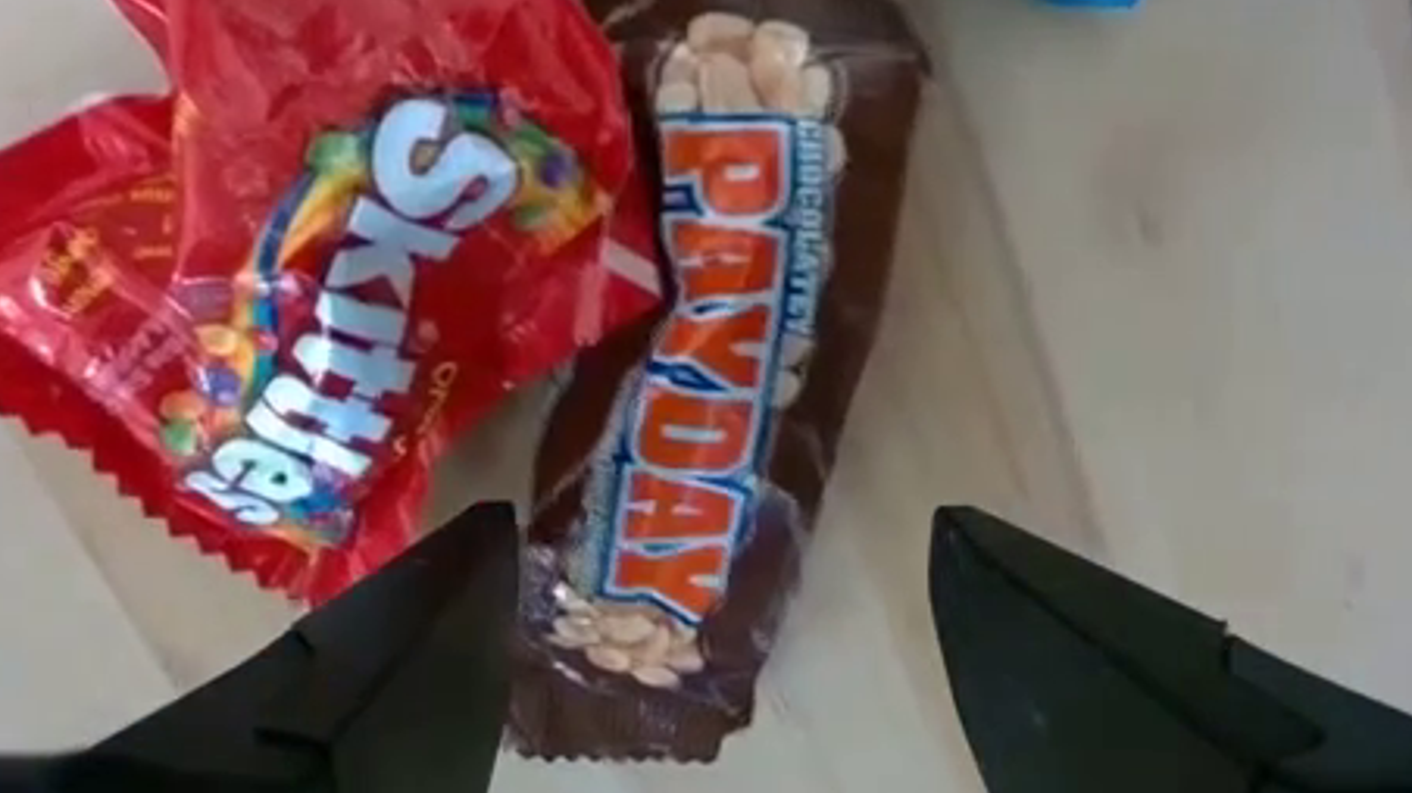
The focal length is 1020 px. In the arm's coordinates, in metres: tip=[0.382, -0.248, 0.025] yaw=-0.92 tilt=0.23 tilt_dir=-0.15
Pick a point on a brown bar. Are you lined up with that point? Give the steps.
Brown bar: at (679, 394)
Going straight down, the gripper lands at: (724, 540)
Error right in the picture ≈ -0.006 m
Error up in the picture ≈ 0.017 m
Picture right, in the arm's axes = (cos(yaw), sin(yaw)) = (cos(-0.92), sin(-0.92)) = (0.606, -0.796)
Picture up, in the arm's axes = (-sin(yaw), cos(yaw)) = (0.796, 0.606)
Move = error right · picture right + error up · picture up = -0.006 · (0.606, -0.796) + 0.017 · (0.796, 0.606) = (0.010, 0.015) m
Target = tip + move = (0.382, -0.248) + (0.010, 0.015) = (0.392, -0.233) m
Distance to move = √(0.010² + 0.015²) = 0.018 m
Lined up (within 0.02 m)? 0.018 < 0.02, so yes
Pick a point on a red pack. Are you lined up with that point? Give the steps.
Red pack: at (304, 298)
Going straight down, the gripper lands at: (724, 540)
Error right in the picture ≈ -0.042 m
Error up in the picture ≈ 0.029 m
Picture right, in the arm's axes = (cos(yaw), sin(yaw)) = (cos(-0.92), sin(-0.92)) = (0.606, -0.796)
Picture up, in the arm's axes = (-sin(yaw), cos(yaw)) = (0.796, 0.606)
Move = error right · picture right + error up · picture up = -0.042 · (0.606, -0.796) + 0.029 · (0.796, 0.606) = (-0.002, 0.051) m
Target = tip + move = (0.382, -0.248) + (-0.002, 0.051) = (0.380, -0.197) m
Distance to move = √((-0.002)² + 0.051²) = 0.051 m
Lined up (within 0.02 m)? 0.051 ≥ 0.02, so no
